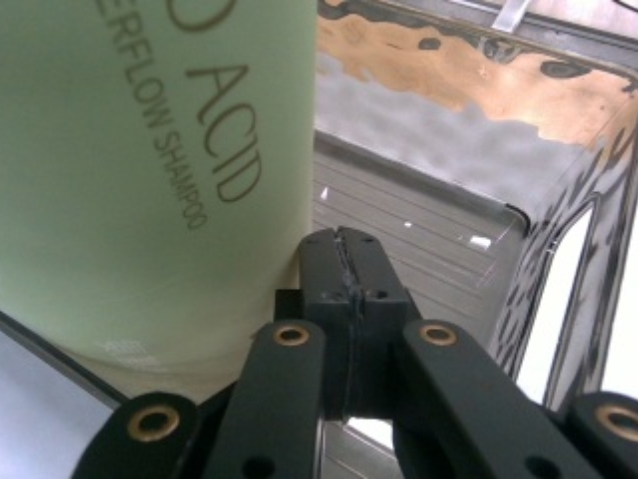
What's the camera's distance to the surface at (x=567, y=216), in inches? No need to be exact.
6in.
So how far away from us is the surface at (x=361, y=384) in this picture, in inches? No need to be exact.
3in.
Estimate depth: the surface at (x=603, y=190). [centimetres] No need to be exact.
13cm.
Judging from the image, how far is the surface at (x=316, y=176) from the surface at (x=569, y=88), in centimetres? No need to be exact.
11cm.
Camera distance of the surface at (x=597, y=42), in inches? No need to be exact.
52in.
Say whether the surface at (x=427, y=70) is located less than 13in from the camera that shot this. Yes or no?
Yes.
